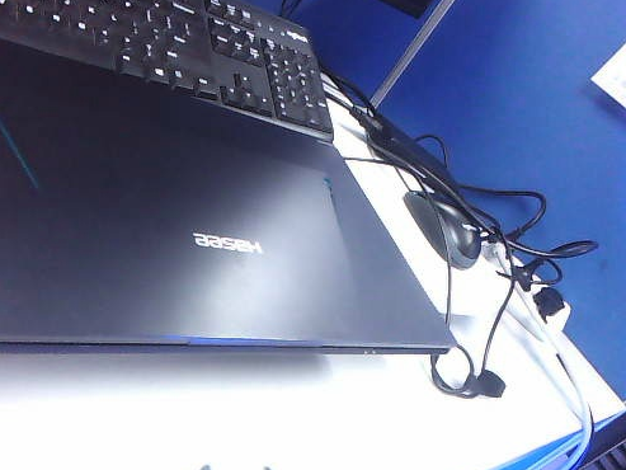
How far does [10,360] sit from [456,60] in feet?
2.628

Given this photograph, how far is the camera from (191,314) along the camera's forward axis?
0.292m

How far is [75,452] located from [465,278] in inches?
15.92

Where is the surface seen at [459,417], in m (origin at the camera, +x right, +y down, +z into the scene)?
(0.122, 0.152, 0.487)

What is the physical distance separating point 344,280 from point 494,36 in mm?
617

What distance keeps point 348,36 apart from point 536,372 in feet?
1.787

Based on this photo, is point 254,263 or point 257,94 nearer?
point 254,263

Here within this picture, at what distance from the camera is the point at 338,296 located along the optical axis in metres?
0.379

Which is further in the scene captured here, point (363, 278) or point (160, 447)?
point (363, 278)

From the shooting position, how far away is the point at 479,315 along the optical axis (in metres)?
0.548

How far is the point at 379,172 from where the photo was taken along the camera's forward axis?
25.68 inches

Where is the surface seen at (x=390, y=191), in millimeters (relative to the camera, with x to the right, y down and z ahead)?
(84, -48, 629)

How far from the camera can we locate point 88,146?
0.340 metres

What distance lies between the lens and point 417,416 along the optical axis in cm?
45.6

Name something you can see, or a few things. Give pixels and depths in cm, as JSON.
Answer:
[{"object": "Hasee logo", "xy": [227, 241], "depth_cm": 35.2}]

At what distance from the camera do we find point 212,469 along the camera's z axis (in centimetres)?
31.2

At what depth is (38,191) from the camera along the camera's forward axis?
0.292 m

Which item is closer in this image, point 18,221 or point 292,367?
point 18,221
